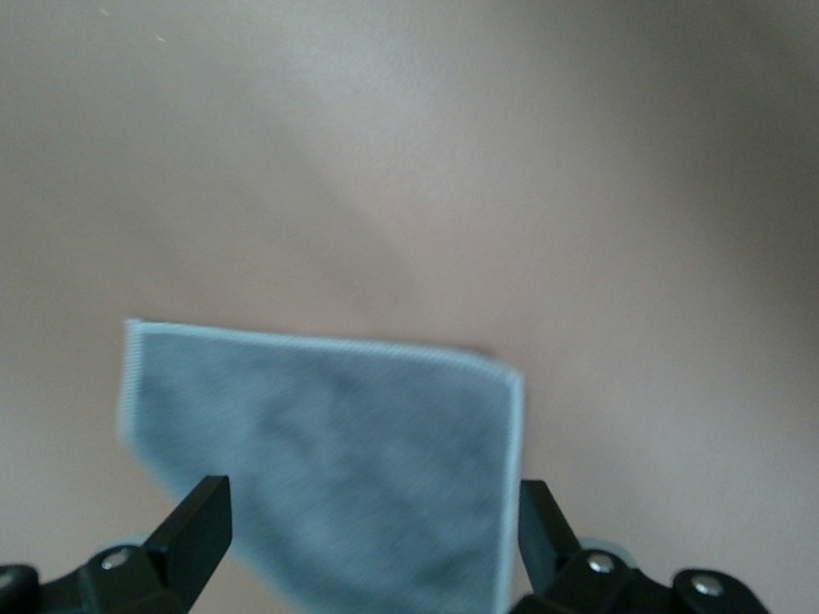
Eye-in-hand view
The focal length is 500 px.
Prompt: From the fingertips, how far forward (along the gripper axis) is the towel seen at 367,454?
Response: Roughly 4.8 in.

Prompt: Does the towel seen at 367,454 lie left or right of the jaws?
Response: Left.

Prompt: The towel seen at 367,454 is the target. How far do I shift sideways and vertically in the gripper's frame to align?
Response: Left 0.6 in; down 1.6 in.

